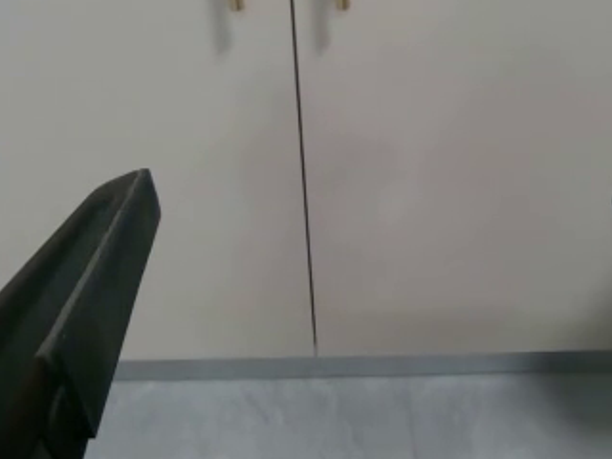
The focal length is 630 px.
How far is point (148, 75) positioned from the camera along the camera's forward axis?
54.2cm

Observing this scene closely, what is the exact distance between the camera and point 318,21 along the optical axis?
1.661ft

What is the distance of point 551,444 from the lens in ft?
2.580

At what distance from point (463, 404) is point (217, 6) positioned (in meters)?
0.609

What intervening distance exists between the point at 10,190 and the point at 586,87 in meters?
0.555

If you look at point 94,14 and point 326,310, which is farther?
point 326,310

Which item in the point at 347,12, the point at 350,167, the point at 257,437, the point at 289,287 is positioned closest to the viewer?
the point at 347,12

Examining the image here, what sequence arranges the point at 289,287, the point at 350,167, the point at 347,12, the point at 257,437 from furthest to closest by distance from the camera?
the point at 257,437 > the point at 289,287 > the point at 350,167 > the point at 347,12

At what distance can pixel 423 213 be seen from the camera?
637 millimetres

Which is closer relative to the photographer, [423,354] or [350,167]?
[350,167]

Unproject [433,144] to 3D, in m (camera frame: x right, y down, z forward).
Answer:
(0.120, -0.080, 0.581)

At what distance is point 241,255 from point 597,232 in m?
0.383

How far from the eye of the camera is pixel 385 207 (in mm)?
632

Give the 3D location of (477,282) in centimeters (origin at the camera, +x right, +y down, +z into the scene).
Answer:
(19.5, 6.0, 70.0)

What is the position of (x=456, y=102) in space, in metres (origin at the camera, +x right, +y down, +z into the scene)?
(0.135, -0.115, 0.551)

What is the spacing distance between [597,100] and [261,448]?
0.579 metres

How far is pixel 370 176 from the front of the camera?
0.607m

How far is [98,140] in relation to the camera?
23.07 inches

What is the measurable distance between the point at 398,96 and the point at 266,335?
35.4cm

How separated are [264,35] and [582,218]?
0.377m

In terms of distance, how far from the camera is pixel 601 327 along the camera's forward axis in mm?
748

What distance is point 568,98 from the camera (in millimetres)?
546
